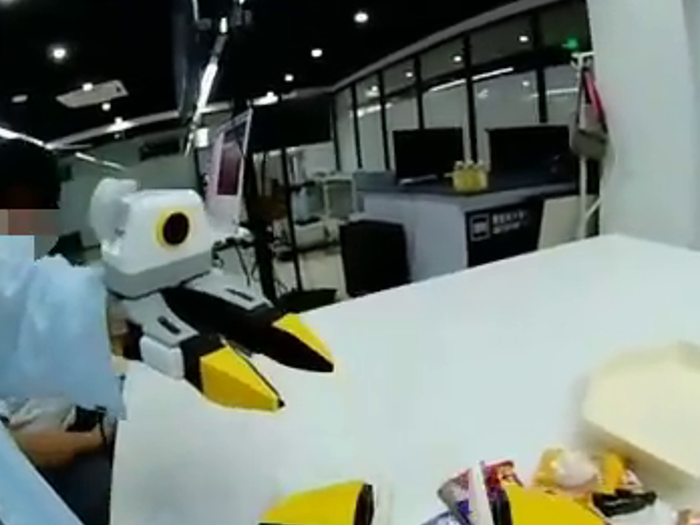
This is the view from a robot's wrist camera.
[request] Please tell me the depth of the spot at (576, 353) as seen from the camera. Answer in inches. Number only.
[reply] 17.8
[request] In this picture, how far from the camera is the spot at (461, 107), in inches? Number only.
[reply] 171.7
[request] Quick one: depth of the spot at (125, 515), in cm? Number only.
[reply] 28.9
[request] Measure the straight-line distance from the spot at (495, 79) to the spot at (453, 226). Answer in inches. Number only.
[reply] 95.1
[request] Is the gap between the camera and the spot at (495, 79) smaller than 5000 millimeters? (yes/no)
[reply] yes
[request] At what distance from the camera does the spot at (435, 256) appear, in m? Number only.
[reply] 2.500
